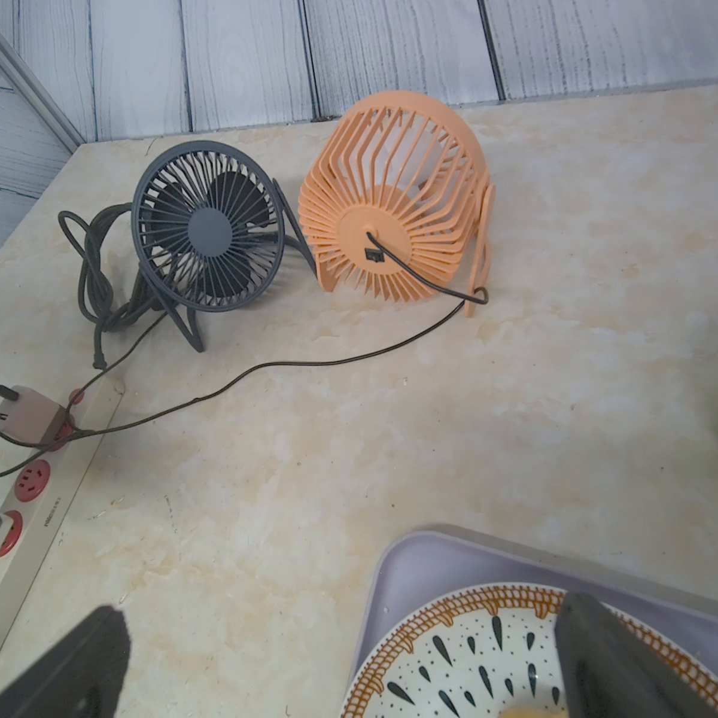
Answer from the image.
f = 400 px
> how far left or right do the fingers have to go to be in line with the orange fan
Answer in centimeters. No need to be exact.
Right 5 centimetres.
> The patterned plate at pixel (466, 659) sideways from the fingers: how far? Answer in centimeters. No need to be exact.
Right 8 centimetres.
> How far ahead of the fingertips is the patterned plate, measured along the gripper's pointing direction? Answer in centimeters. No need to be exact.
7 centimetres.
